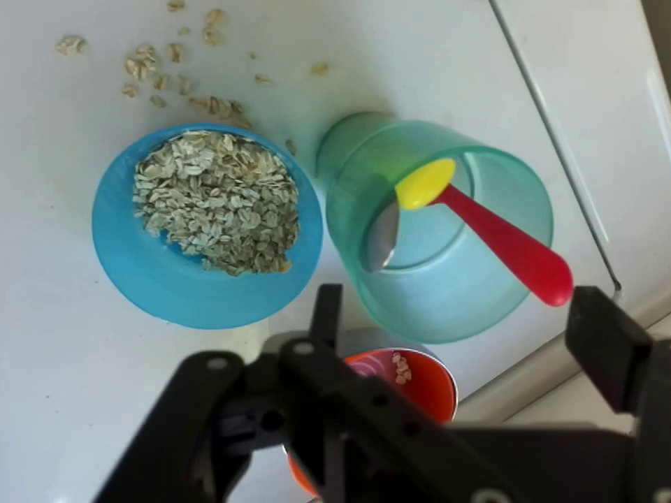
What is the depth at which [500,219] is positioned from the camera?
236 millimetres

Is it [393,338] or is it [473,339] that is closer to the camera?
[393,338]

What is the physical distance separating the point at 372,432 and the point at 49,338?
1.073ft

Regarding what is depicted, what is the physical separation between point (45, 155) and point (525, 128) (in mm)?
297

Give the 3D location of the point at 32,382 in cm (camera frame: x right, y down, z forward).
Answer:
(-20.6, 8.9, 35.9)

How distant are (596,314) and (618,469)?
69 millimetres

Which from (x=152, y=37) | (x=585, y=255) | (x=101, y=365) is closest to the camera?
(x=152, y=37)

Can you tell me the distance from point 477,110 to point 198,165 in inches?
7.05

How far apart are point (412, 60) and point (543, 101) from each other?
98 millimetres

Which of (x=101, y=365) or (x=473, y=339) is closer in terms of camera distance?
(x=101, y=365)

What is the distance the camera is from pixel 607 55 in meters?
0.332

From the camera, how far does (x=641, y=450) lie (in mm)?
76

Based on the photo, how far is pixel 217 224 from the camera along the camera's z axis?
31.3 cm

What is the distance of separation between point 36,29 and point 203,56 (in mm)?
82

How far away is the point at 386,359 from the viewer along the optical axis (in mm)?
379

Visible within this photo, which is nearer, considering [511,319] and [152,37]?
[152,37]

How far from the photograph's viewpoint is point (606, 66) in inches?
13.18

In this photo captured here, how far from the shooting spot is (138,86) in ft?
0.949

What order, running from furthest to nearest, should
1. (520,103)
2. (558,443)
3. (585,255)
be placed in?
(585,255) > (520,103) > (558,443)

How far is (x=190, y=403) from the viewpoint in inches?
3.93

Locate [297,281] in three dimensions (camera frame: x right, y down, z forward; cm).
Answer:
(-2.2, 1.8, 30.4)

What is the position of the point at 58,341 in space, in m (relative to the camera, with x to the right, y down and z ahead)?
(-0.182, 0.059, 0.348)

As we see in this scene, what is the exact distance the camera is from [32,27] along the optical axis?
271 millimetres
